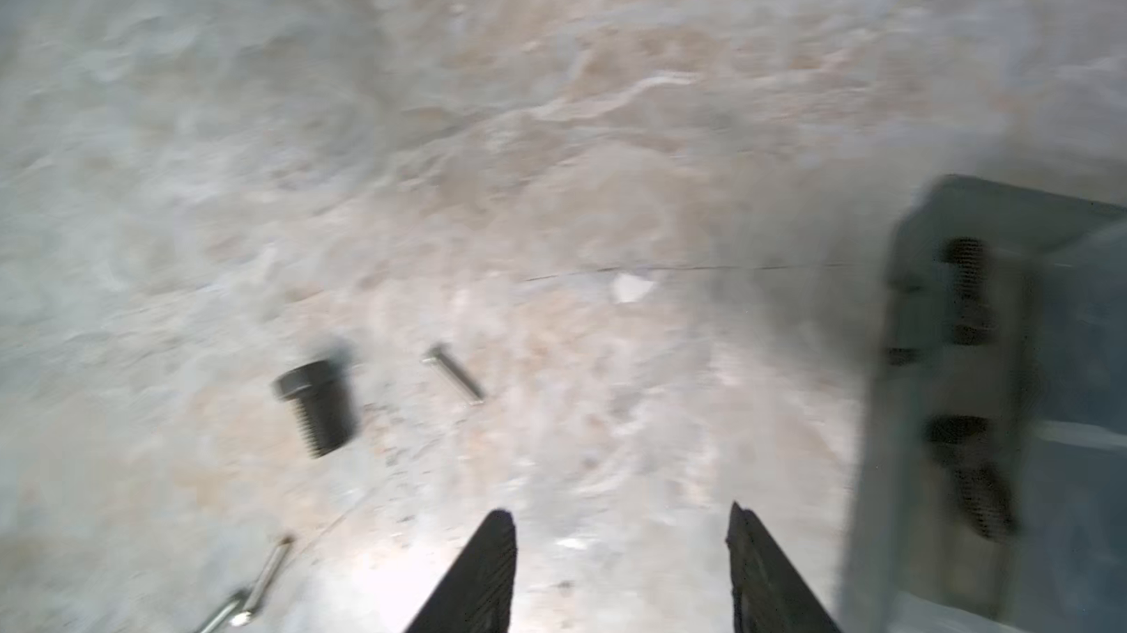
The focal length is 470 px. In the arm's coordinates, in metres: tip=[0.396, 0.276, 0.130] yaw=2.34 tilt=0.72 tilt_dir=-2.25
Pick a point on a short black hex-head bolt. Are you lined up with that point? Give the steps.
Short black hex-head bolt: pixel (311, 384)
Spot straight below the gripper: (635, 461)
Offset right in the image ≈ -0.162 m
Offset up in the image ≈ 0.030 m
Image right, in the arm's axes = (cos(yaw), sin(yaw)) = (cos(2.34), sin(2.34)) = (-0.696, 0.718)
Image up, in the arm's axes = (-sin(yaw), cos(yaw)) = (-0.718, -0.696)
Move = offset right · image right + offset up · image up = -0.162 · (-0.696, 0.718) + 0.030 · (-0.718, -0.696) = (0.091, -0.137) m
Goal = tip + move = (0.396, 0.276) + (0.091, -0.137) = (0.487, 0.139) m
Distance to move = √(0.091² + (-0.137)²) = 0.164 m
Lined up (within 0.02 m)? 0.164 ≥ 0.02, so no
